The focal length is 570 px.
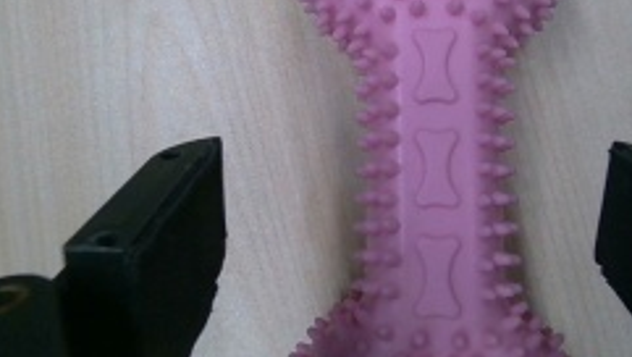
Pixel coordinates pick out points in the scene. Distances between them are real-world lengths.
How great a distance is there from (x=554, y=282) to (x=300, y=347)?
0.061 metres

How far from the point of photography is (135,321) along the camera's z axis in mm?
70

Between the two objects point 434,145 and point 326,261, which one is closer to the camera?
point 434,145

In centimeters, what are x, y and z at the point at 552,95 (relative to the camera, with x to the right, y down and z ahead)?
(5.8, -2.0, 13.4)

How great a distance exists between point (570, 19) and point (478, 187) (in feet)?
0.187

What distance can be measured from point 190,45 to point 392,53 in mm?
60

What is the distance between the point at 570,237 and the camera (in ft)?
0.434

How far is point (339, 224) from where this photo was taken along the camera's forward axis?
0.141m

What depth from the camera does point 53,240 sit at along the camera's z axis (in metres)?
0.151

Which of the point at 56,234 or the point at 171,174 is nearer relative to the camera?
the point at 171,174

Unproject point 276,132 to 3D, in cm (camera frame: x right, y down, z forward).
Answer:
(-1.0, -1.2, 14.4)

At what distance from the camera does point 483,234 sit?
108mm

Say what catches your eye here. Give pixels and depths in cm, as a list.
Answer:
- pink bone toy (434, 198): 11.0 cm

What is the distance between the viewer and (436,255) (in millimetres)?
110

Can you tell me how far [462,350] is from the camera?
10.8 cm

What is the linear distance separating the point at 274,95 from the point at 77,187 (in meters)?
0.056

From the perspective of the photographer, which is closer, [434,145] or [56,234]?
[434,145]

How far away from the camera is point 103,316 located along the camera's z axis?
0.070m
